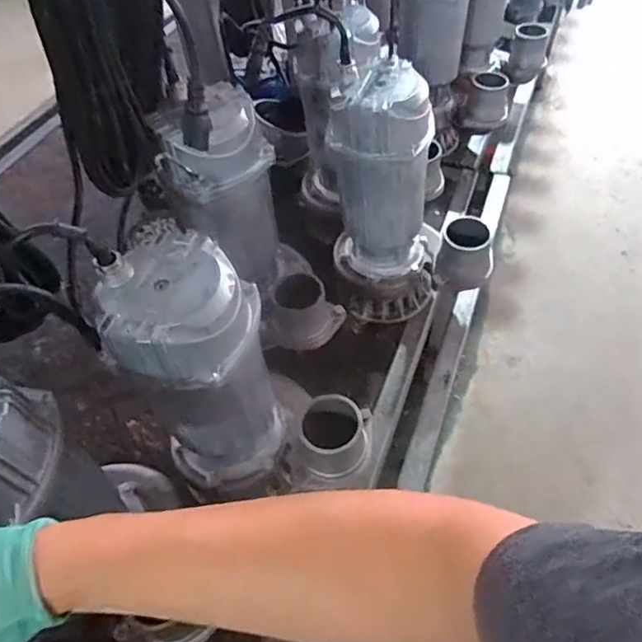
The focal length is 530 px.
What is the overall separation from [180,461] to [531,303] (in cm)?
161.4

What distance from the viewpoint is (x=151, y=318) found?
437 millimetres

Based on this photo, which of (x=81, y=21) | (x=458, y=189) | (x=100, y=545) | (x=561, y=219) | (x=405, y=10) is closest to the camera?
(x=100, y=545)

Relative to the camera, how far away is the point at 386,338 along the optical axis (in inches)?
34.67

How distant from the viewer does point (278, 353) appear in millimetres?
844

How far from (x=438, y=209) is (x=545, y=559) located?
2.873ft

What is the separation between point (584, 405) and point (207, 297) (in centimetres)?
147.8

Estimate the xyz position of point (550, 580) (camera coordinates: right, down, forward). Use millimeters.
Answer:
(105, 118, 238)

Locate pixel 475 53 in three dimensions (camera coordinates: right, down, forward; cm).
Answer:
(34.3, -59.3, 113.8)

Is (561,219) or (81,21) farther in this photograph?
(561,219)

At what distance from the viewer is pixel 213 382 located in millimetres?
471

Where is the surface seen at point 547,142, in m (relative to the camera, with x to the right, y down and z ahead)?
(1.146, -0.904, 2.569)

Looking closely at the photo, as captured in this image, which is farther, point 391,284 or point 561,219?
point 561,219

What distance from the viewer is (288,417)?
0.703m

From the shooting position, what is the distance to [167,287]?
0.460 m

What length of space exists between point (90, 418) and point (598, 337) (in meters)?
1.771

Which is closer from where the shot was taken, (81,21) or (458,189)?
(81,21)

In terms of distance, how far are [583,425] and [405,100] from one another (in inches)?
51.53

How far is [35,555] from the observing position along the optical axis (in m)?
0.301

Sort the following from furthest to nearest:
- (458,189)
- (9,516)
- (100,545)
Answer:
1. (458,189)
2. (9,516)
3. (100,545)

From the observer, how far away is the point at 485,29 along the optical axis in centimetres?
110.0

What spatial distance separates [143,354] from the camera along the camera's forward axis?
0.438 meters

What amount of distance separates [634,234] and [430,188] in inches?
58.83
